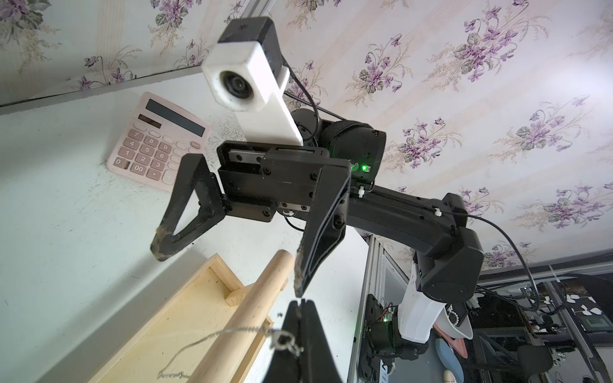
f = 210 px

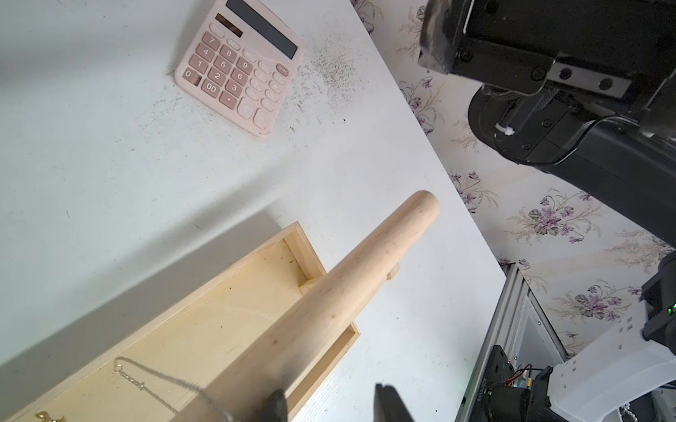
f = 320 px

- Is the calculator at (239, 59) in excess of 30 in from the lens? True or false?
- false
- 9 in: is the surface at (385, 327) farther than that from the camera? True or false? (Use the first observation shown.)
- true
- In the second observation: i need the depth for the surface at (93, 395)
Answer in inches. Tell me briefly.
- The depth is 9.7 in.
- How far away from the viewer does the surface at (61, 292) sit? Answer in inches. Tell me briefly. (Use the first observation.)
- It's 9.6 in away.
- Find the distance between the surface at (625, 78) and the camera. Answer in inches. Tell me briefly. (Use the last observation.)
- It's 6.6 in away.
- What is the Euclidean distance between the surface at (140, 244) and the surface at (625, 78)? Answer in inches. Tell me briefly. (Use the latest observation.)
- Around 14.6 in, point to point.
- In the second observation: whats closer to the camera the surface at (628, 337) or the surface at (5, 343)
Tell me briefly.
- The surface at (5, 343) is closer.
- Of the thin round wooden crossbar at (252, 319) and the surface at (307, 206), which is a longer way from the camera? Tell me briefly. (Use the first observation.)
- The surface at (307, 206) is the farther one.
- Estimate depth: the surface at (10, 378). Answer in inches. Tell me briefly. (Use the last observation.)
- I'd say 8.8 in.
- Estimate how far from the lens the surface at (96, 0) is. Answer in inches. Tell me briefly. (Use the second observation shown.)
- 13.1 in or so.
